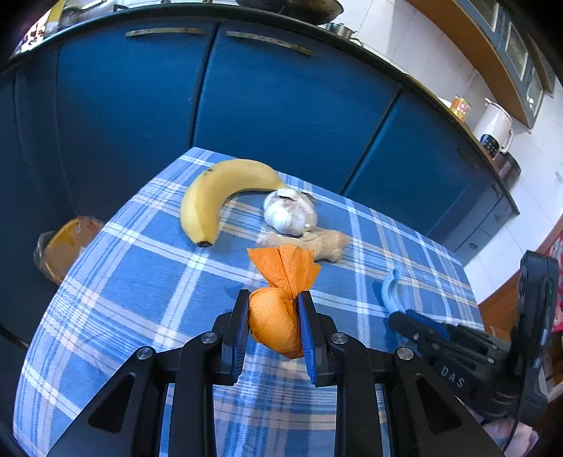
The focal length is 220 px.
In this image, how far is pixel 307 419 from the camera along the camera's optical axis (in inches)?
4.24

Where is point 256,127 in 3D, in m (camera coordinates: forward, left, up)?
(0.385, 0.040, 0.223)

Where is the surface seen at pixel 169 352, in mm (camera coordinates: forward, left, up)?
(70, 42, -44)

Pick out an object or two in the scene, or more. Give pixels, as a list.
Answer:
- can (460,107)

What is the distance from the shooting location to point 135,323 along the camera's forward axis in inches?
4.60

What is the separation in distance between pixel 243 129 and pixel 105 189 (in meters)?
0.385

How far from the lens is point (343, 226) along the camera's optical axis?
10.13 inches

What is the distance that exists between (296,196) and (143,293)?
16.2cm

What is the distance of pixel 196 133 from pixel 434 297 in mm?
495

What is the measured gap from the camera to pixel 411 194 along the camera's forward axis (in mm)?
553

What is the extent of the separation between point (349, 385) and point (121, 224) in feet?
0.680

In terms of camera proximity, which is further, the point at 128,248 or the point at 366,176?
the point at 366,176

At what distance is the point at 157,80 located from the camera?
0.273 m

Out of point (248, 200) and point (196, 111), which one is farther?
point (196, 111)

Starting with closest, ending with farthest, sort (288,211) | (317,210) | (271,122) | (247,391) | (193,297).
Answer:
(247,391)
(193,297)
(288,211)
(317,210)
(271,122)

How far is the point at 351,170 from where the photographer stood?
0.483 meters

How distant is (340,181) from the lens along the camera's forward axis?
50.6 cm

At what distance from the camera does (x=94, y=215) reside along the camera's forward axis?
1.532 ft
